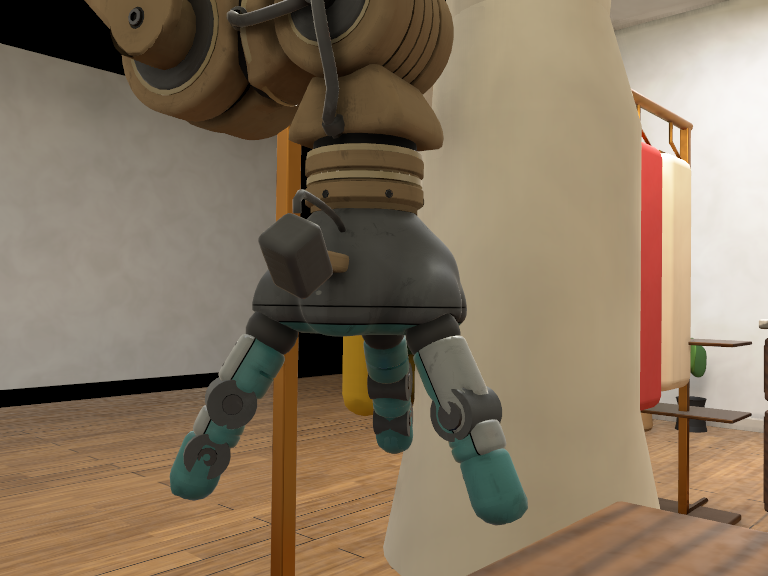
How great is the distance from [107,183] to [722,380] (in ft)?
20.485

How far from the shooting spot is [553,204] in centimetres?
117.0

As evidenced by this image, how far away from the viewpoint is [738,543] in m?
0.577

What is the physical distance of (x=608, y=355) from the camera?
1.194 metres

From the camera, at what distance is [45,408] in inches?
219.61

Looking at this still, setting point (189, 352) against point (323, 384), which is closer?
point (323, 384)

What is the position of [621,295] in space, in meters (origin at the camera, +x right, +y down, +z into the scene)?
(0.421, 0.013, 1.214)

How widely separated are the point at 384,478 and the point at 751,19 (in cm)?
432.0

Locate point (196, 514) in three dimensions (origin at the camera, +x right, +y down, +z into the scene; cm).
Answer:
(-79.5, 96.1, 290.6)

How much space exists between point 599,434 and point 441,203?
0.494 metres

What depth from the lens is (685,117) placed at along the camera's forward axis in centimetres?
538.8

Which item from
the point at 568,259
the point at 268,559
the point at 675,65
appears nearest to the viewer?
the point at 568,259

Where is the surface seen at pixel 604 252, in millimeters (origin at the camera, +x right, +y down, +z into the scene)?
(383, -62, 1191)

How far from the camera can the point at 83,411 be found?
214.82 inches

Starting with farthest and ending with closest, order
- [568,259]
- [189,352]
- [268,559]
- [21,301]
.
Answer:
[189,352], [21,301], [268,559], [568,259]

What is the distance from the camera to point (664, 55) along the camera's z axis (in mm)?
5508

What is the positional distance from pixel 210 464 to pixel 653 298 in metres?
2.469

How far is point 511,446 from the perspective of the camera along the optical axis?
1164 mm

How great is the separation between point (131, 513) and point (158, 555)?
1.771 ft

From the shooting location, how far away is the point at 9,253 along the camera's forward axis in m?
6.673

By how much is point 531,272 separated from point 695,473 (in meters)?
3.097

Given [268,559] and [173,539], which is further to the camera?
[173,539]

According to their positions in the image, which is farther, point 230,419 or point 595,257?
point 595,257
